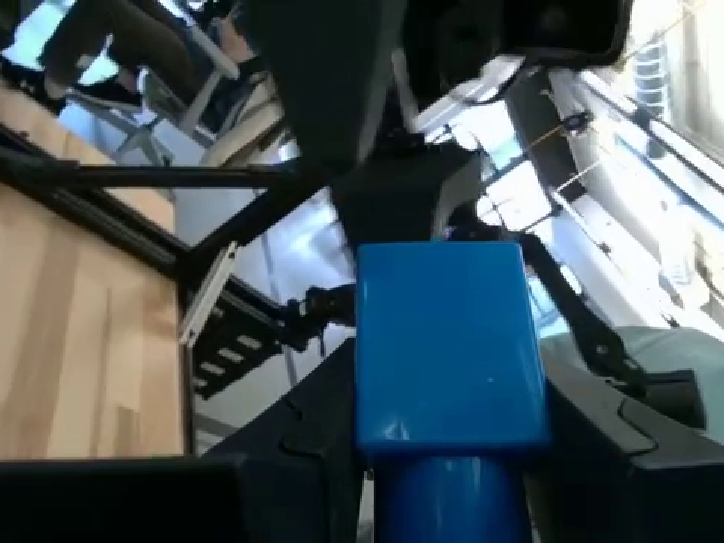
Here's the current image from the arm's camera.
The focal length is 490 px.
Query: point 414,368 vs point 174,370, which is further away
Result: Point 174,370.
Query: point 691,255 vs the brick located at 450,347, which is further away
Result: Point 691,255.
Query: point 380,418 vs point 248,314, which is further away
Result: Point 248,314.
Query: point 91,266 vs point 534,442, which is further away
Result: Point 91,266.
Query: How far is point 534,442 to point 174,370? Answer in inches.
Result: Approx. 23.3 inches.
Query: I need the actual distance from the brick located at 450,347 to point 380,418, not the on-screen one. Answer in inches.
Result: Approx. 0.7 inches.
